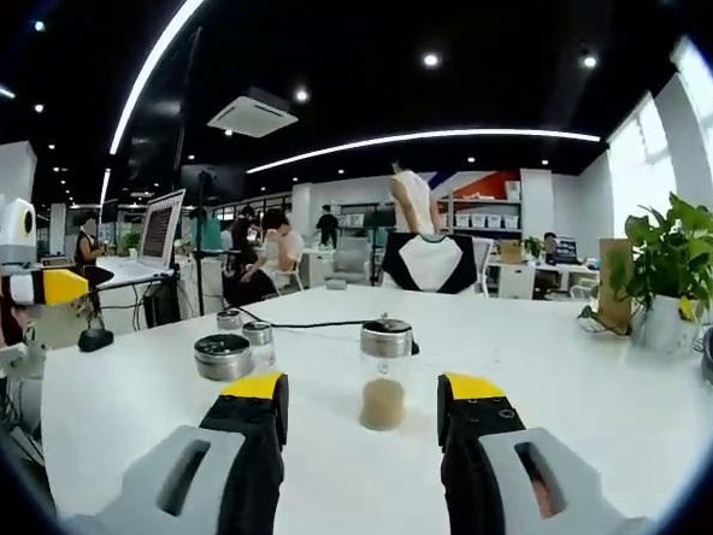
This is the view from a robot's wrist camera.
How far from the camera would you say the spot at pixel (218, 242) is?
(A) 1.69 m
(B) 1.17 m
Answer: (A)
What's the depth of the spot at pixel (530, 165) in this frame?
(A) 11.76 m
(B) 3.85 m
(C) 6.73 m
Answer: (B)
At what distance from the camera does the spot at pixel (414, 427) appear?
(A) 0.25 m
(B) 0.15 m
Answer: (A)
